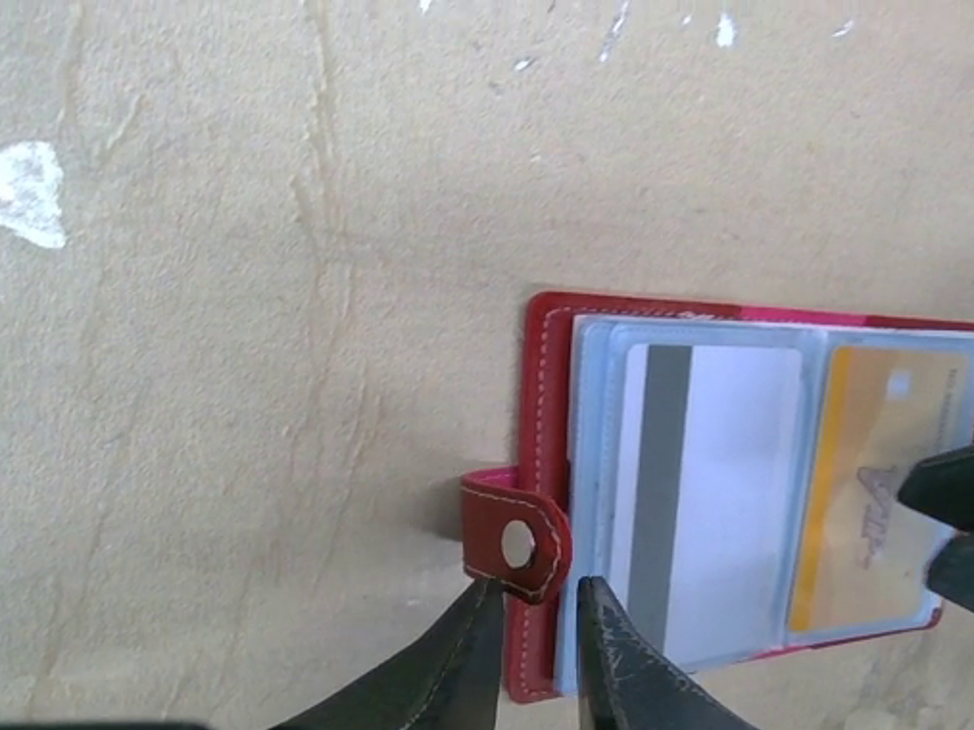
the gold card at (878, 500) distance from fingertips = 12 cm
